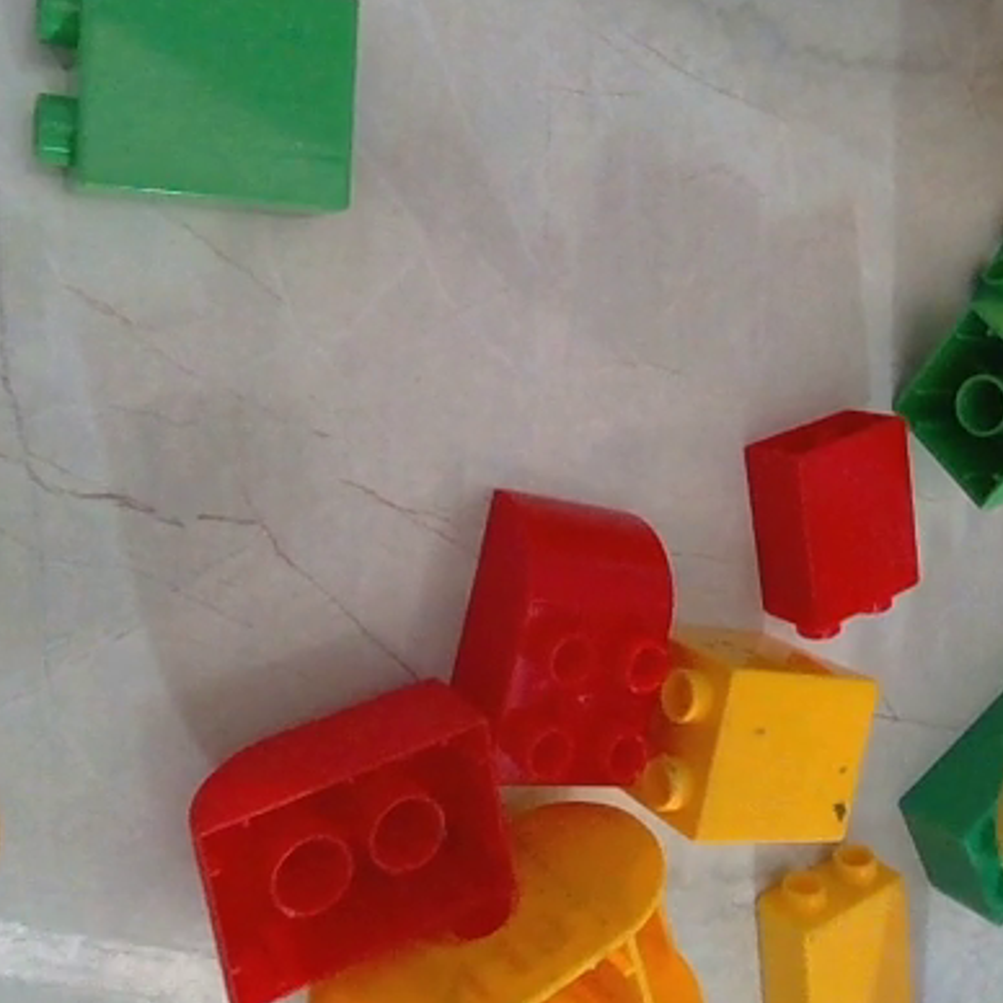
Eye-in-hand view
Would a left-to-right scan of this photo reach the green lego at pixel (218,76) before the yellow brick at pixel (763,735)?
yes

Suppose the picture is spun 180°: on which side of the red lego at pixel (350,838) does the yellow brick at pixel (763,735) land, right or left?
left

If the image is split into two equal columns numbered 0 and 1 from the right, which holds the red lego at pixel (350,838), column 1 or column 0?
column 1

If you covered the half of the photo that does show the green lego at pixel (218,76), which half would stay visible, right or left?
right

